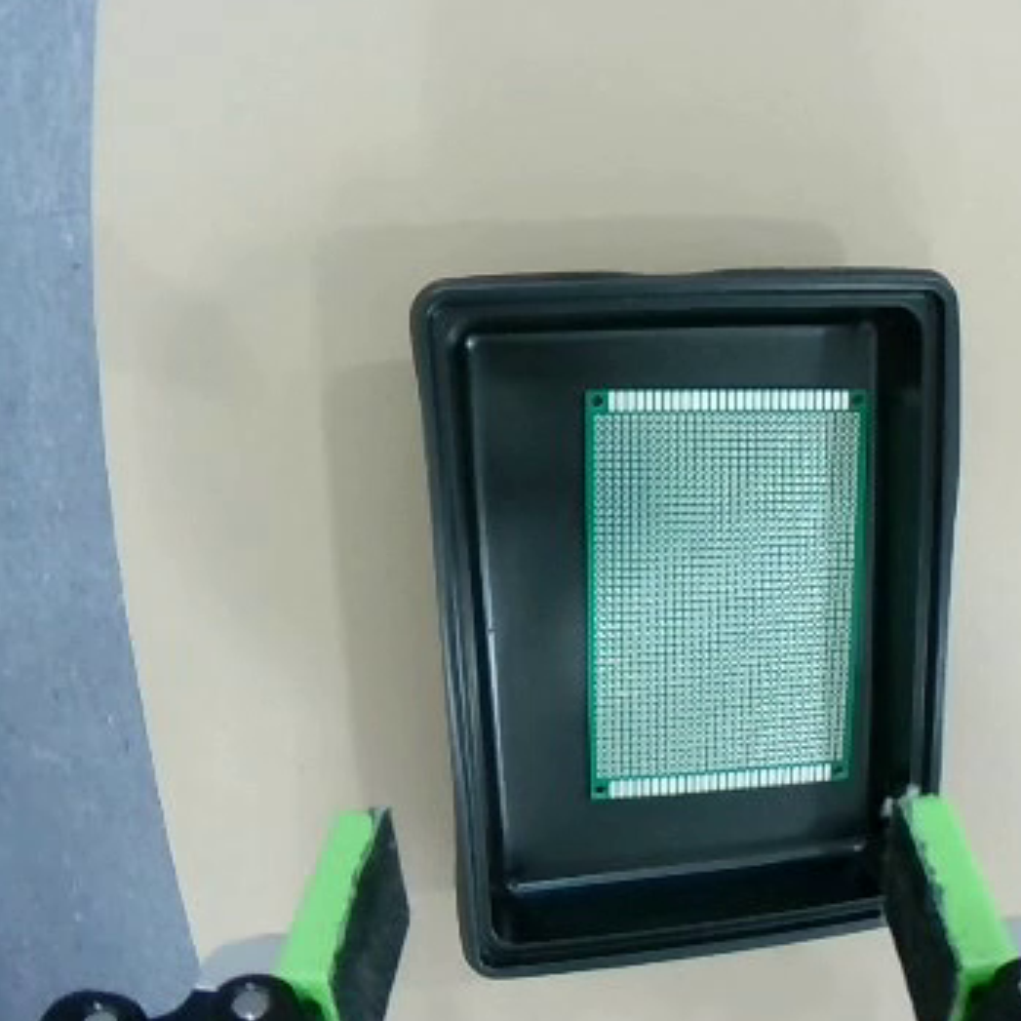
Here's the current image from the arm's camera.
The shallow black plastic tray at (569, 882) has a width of 13.4 cm.
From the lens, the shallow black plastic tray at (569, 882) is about 30.6 cm away.
